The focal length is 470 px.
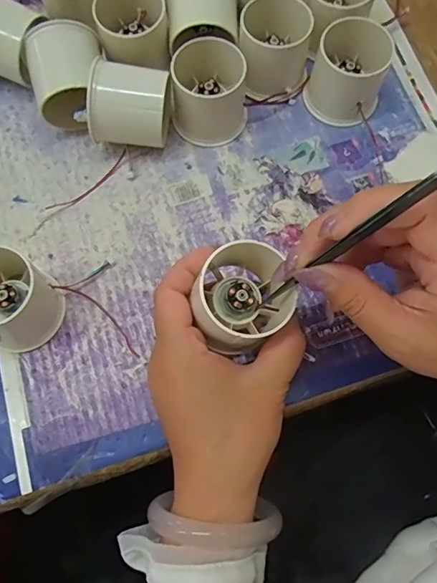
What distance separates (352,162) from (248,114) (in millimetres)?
87

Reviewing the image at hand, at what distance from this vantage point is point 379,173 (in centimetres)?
34.5

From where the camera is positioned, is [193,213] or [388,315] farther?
[193,213]

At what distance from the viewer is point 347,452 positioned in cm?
29.9

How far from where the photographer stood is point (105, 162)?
0.35 meters

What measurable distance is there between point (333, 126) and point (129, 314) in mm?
210

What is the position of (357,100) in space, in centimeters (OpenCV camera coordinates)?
(10.1, -13.9, 33.9)

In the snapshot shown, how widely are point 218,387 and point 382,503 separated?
140mm

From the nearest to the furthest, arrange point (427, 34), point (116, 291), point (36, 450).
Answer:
point (36, 450), point (116, 291), point (427, 34)

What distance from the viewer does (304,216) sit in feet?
1.10

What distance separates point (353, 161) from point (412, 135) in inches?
2.02

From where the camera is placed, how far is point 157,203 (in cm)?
34.0

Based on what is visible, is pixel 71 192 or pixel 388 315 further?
pixel 71 192

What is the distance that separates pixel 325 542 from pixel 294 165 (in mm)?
252

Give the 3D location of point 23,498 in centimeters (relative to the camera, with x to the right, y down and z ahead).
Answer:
(-11.6, 12.4, 27.8)

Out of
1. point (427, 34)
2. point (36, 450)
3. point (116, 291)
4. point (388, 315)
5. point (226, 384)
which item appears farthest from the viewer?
point (427, 34)

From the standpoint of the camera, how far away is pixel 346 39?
339 millimetres

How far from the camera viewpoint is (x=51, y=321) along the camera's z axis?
30.6 centimetres

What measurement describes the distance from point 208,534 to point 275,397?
0.07m

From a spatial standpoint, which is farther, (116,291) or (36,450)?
(116,291)

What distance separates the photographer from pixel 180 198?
341 mm

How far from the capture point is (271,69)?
1.138 ft

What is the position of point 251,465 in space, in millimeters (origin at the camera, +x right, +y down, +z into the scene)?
(16, 87, 233)
